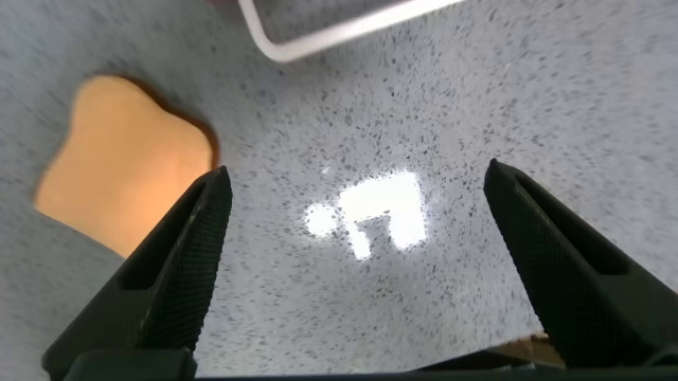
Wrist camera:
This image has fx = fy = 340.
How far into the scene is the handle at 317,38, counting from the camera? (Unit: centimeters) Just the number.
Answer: 19.6
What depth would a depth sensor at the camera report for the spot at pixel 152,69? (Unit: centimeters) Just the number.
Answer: 23.3
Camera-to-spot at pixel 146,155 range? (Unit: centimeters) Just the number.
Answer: 22.5
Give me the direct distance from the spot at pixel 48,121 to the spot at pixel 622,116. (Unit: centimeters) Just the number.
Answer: 42.7
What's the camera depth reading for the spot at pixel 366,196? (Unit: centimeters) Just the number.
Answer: 26.9
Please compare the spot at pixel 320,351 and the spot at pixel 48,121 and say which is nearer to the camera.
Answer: spot at pixel 48,121
